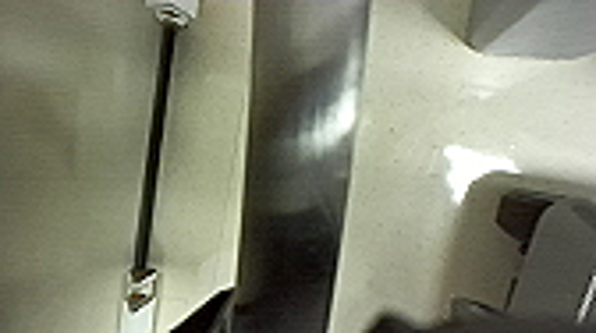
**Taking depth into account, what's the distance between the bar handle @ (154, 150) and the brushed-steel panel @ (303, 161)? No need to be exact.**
68 cm

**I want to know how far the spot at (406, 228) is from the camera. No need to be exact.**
66 cm

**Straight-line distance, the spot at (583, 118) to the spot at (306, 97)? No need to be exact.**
65 cm

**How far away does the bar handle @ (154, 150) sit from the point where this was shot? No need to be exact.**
76 cm

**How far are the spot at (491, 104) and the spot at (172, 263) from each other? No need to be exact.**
76 cm

